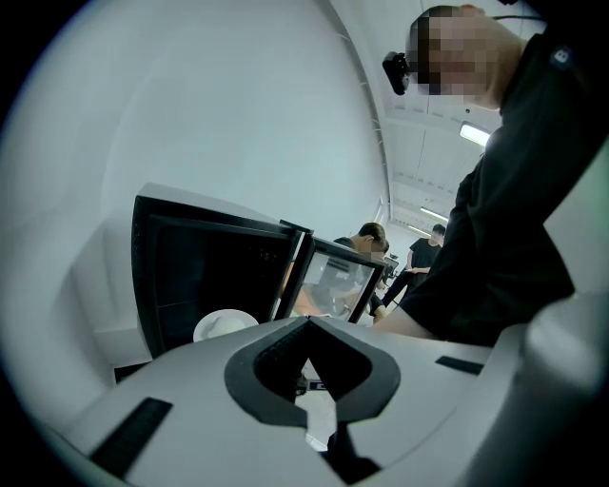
Find a plate and give the pixel. (224, 325)
